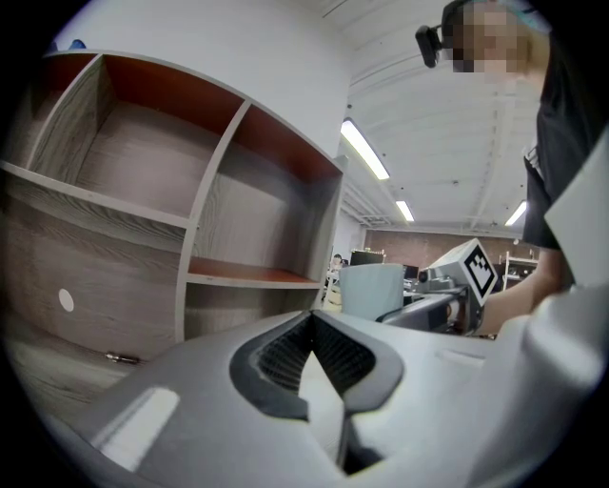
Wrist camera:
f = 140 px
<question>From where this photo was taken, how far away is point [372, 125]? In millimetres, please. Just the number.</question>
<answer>1348</answer>
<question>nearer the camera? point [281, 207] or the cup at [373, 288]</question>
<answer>cup at [373, 288]</answer>
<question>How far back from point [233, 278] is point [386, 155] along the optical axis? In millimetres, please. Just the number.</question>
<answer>1792</answer>
